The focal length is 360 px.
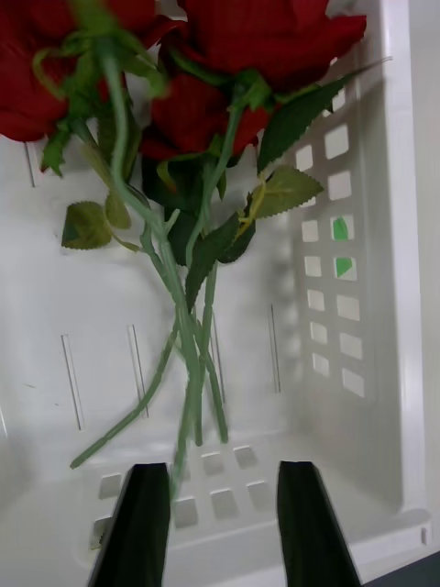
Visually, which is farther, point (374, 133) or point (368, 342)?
point (368, 342)

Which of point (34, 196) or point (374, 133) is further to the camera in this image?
point (34, 196)

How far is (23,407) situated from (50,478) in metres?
0.058

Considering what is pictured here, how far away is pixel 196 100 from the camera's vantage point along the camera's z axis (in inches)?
7.14

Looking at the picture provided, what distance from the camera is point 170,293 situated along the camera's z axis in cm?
26.1

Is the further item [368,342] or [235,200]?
[235,200]

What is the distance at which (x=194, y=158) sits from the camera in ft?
0.695

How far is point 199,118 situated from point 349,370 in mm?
178

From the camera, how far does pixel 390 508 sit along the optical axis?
0.695ft

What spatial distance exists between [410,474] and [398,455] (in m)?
0.013

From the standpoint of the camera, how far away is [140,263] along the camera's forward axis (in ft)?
0.847

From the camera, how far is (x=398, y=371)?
0.194 meters

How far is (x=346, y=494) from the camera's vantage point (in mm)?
228

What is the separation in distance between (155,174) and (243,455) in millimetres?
213

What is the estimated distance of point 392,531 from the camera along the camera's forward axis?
7.96 inches

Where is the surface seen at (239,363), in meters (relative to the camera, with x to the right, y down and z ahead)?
(0.019, 0.053, 0.280)

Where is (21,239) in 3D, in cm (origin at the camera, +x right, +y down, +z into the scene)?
(-13.1, -3.7, 24.2)
